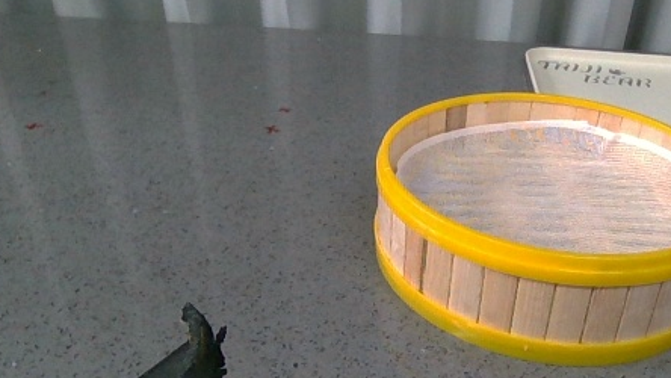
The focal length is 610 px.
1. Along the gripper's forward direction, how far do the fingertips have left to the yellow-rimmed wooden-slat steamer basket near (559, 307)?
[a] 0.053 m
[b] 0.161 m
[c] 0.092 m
[b]
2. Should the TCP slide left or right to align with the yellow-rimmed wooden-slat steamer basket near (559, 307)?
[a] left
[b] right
[b]
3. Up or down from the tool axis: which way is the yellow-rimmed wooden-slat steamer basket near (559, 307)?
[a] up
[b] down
[b]
